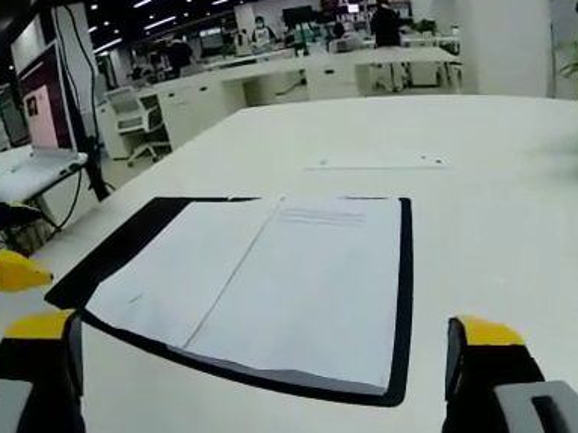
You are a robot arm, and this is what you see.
point (x=486, y=290) camera distance (feet) = 1
measured depth of point (x=129, y=154) (feet) = 11
farther from lens, point (x=399, y=6) or point (x=165, y=147) = point (x=399, y=6)
measured depth of point (x=503, y=270) (feet) = 1
point (x=485, y=39) range from camera (feet) = 6
straight-line distance point (x=165, y=147) to point (x=503, y=270) (feet) = 11
